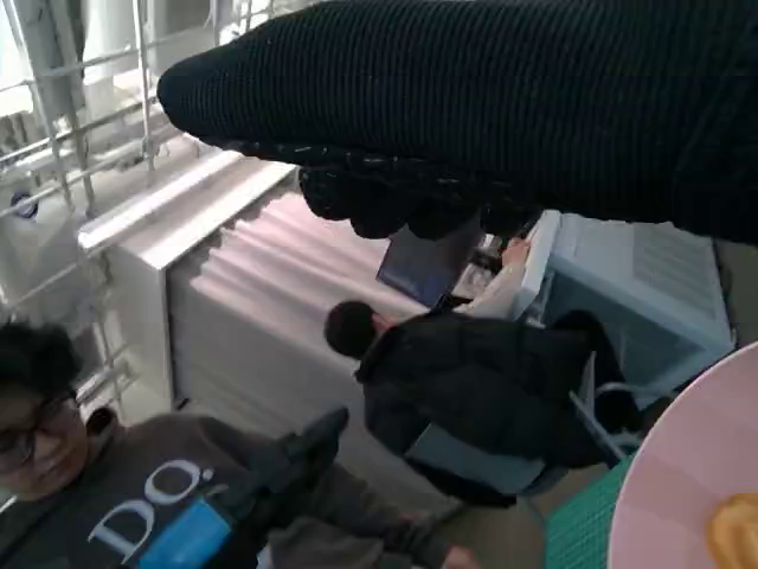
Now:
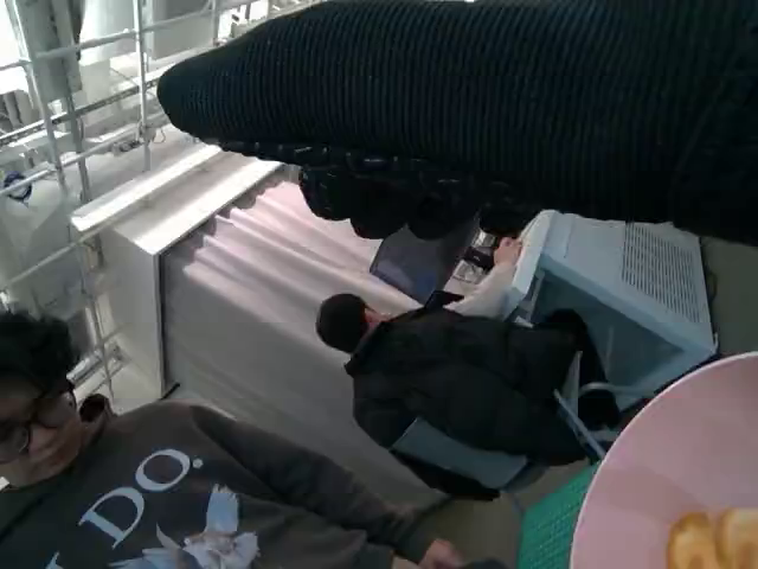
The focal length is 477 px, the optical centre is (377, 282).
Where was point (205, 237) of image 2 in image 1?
[211, 250]
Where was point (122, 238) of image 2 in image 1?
[128, 254]
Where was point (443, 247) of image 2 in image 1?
[449, 251]
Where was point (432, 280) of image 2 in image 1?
[440, 284]
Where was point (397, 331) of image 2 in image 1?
[406, 336]
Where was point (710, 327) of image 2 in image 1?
[727, 324]
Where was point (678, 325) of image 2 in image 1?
[693, 321]
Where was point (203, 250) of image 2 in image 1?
[209, 263]
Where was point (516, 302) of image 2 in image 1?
[527, 303]
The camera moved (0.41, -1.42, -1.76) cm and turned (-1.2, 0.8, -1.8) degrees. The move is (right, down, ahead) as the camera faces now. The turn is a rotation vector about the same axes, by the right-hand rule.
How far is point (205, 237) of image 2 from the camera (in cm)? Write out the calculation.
Match in image 1: (211, 250)
Lens distortion: small
Corrected for the turn = (211, 250) rotated by (1.2, -0.8, 1.8) degrees = (204, 234)
Disparity in y = 234 - 237 = -3 px, too small to triangulate
Depth: about 310.1 cm
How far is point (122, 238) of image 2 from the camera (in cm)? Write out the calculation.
Match in image 1: (128, 254)
Lens distortion: small
Corrected for the turn = (128, 254) rotated by (1.2, -0.8, 1.8) degrees = (120, 236)
Disparity in x = 120 - 122 = -2 px, too small to triangulate
Depth: about 290.1 cm
